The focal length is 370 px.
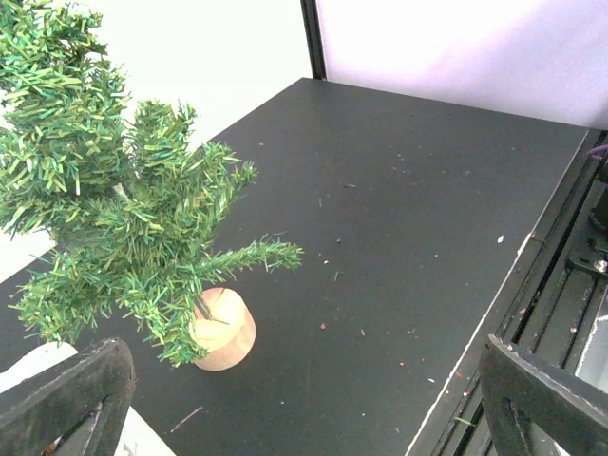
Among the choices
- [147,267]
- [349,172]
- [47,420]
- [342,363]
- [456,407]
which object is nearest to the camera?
[47,420]

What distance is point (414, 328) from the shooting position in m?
0.462

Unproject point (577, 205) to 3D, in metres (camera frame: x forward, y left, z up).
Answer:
(0.558, -0.412, 0.038)

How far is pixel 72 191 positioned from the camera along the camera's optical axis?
0.275 metres

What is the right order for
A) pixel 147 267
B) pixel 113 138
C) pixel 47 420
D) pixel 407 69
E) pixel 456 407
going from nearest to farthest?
pixel 47 420
pixel 113 138
pixel 147 267
pixel 456 407
pixel 407 69

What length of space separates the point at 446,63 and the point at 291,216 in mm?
528

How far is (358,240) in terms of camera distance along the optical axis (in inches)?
22.80

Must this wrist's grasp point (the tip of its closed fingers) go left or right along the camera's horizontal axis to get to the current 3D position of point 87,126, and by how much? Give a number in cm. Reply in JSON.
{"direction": "left", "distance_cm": 14.1}

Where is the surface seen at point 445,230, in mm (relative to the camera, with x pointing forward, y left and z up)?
(563, -212, 1)

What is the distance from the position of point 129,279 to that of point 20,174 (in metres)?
0.103

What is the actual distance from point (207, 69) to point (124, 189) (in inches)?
24.40

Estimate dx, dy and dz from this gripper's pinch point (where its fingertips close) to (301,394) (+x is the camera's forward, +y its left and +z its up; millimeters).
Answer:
(334, 5, -157)

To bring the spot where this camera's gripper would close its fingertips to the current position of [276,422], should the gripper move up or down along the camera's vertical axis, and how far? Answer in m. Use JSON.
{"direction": "down", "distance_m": 0.181}

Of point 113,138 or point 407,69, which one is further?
point 407,69

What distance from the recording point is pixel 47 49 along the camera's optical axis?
21.6 cm

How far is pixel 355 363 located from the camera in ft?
1.456

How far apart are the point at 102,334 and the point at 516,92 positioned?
0.898 m

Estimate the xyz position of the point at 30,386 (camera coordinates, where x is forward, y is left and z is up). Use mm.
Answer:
(66, 49, -28)

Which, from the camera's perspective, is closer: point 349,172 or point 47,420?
point 47,420

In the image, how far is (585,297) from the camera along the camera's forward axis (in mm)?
452

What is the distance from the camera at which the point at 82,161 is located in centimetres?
25.7

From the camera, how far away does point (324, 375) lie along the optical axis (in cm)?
44.0

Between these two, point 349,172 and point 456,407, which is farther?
point 349,172

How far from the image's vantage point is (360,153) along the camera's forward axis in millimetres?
741

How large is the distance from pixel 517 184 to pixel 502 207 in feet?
0.207

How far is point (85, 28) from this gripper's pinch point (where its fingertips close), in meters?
0.246

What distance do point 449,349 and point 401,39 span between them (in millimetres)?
733
